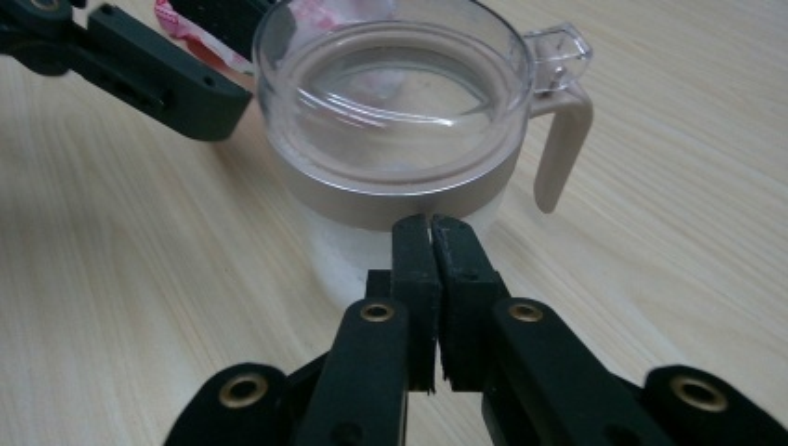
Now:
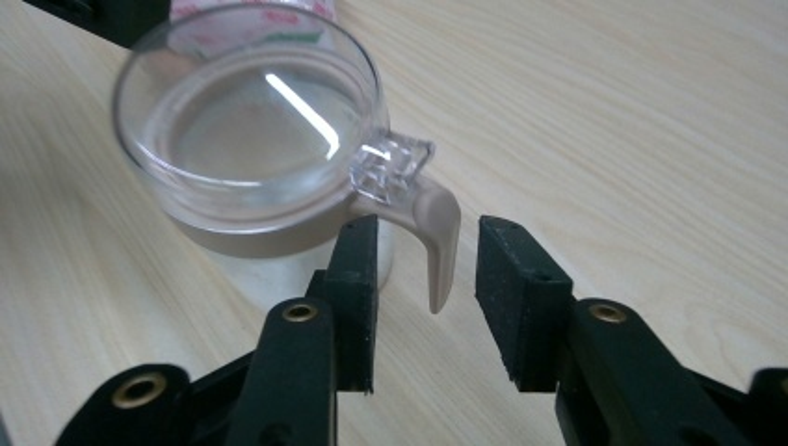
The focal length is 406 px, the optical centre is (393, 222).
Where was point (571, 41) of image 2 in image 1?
[651, 90]
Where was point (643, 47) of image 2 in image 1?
[733, 101]
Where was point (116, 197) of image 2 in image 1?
[150, 224]
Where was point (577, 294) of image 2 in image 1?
hidden
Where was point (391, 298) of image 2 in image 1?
hidden
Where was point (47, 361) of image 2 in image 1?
[51, 415]
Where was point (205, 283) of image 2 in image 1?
[242, 333]
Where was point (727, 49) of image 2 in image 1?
out of view
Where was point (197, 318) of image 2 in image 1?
hidden
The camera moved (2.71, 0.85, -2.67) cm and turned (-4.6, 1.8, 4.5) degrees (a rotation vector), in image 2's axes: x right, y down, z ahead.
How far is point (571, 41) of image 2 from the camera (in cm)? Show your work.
Match in image 1: (651, 90)
Lens distortion: small
With the camera's turn undone = (651, 90) rotated by (4.6, -1.8, -4.5) degrees = (629, 36)
Shift in x = 629 − 571 = 58 px
Pixels from centre = 629 − 393 = 236 px
Depth = (focal length × move right − pixels from centre × move ahead) ÷ shift = (406 × 2.71 − 236 × (-2.67)) ÷ 58 = (1100.26 − (-630.12)) ÷ 58 = 1730.38 ÷ 58 = 29.8 cm
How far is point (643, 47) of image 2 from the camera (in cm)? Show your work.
Match in image 1: (733, 101)
Lens distortion: small
With the camera's turn undone = (733, 101) rotated by (4.6, -1.8, -4.5) degrees = (710, 42)
Shift in x = 710 − 643 = 67 px
Pixels from centre = 710 − 393 = 317 px
Depth = (focal length × move right − pixels from centre × move ahead) ÷ shift = (406 × 2.71 − 317 × (-2.67)) ÷ 67 = (1100.26 − (-846.39)) ÷ 67 = 1946.65 ÷ 67 = 29.1 cm
